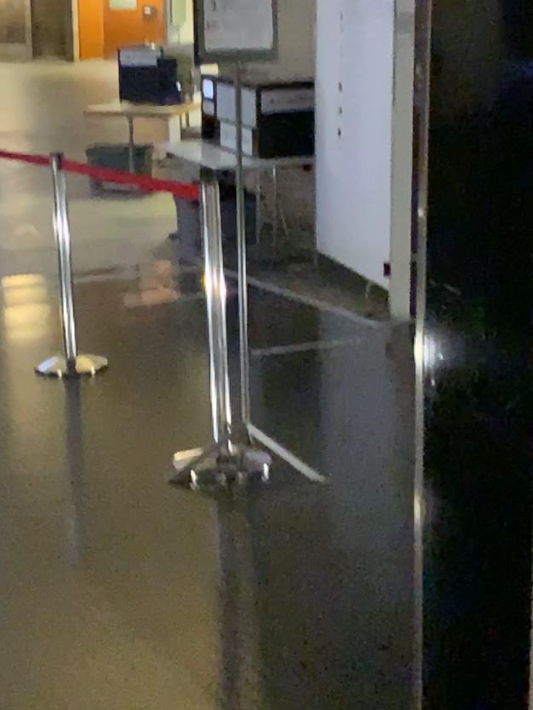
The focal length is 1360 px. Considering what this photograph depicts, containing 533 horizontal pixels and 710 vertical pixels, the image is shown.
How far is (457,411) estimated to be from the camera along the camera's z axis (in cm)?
222

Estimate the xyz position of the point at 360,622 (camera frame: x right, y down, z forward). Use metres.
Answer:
(0.23, 0.66, 3.48)

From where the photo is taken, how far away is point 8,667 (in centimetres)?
325

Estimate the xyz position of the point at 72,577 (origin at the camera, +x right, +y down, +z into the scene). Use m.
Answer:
(-0.54, 0.62, 3.81)

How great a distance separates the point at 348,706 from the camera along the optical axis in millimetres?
3071

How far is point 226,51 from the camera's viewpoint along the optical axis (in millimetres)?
4557

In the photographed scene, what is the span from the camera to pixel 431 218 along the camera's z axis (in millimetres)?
2222

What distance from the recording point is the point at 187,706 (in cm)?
308

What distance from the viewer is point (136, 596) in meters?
3.69

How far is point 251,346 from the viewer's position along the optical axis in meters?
4.72

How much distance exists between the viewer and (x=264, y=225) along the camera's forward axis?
4676mm
